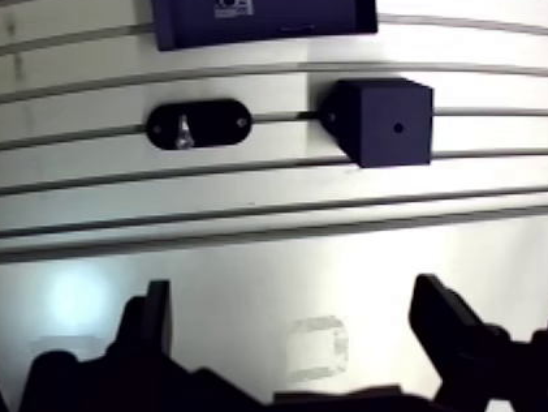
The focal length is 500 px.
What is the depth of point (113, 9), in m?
0.44
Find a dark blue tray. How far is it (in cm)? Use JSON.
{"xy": [320, 16], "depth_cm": 44.3}
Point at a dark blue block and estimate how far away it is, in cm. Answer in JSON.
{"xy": [382, 117], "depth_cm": 42.3}
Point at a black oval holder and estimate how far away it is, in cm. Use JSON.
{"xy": [198, 124], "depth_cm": 47.6}
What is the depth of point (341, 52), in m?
0.47
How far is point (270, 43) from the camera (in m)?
0.46
